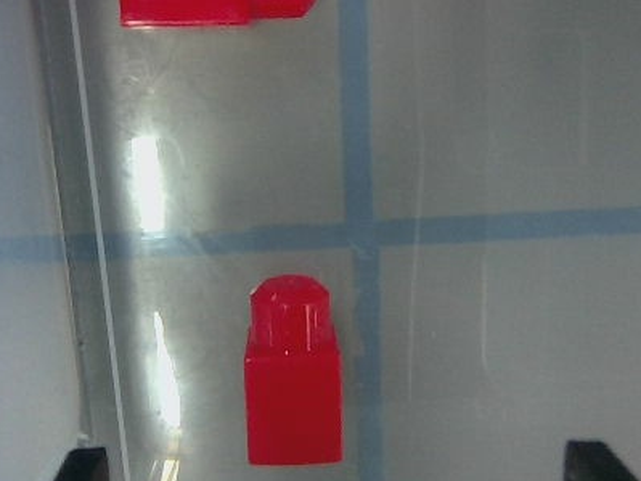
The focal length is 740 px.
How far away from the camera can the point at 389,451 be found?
0.29 meters

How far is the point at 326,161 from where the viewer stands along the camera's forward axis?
0.852 ft

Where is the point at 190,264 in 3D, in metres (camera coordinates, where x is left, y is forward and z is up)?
(0.046, 0.265, -0.009)

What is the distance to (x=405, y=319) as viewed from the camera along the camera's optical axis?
27.6cm

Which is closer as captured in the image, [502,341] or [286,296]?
[286,296]

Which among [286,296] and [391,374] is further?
[391,374]

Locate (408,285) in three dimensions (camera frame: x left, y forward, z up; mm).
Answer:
(-32, 273, -16)

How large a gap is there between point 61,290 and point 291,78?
110mm

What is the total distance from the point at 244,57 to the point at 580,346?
161 mm

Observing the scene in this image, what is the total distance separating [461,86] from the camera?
0.26 metres

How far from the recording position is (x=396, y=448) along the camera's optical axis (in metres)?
0.29

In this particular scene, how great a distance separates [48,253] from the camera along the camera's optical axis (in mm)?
251

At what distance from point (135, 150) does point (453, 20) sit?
11.7 centimetres

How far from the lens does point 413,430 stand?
28.7cm

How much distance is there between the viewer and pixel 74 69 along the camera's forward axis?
245mm

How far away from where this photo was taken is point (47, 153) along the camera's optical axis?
0.816 ft

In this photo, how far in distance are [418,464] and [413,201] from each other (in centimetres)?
10.1

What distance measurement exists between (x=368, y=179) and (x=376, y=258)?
29 mm

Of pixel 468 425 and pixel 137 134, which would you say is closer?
pixel 137 134

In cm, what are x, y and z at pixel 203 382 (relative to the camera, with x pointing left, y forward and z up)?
(4.3, 27.6, -5.2)

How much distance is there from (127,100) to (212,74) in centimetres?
3.0
